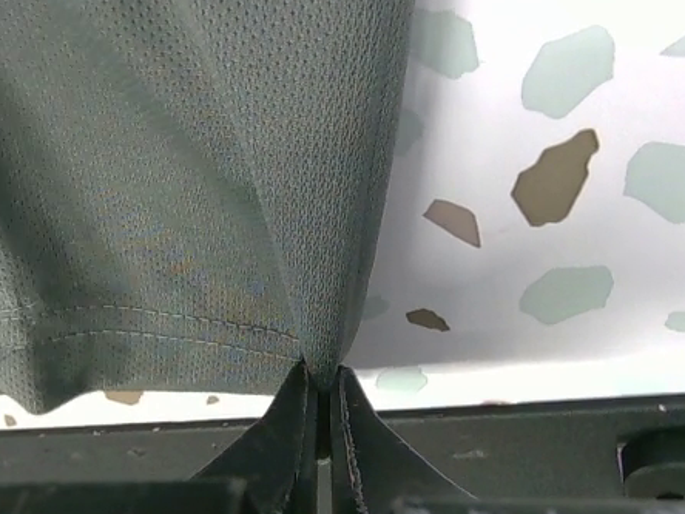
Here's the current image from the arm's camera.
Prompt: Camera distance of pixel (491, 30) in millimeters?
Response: 97mm

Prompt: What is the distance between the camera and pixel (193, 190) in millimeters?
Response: 125mm

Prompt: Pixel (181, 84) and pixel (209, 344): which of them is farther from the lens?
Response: pixel (209, 344)

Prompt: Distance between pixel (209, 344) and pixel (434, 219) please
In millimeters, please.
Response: 64mm

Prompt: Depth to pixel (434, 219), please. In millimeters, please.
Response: 122mm

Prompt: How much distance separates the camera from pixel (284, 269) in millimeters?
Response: 120mm

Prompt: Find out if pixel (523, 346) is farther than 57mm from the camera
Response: yes

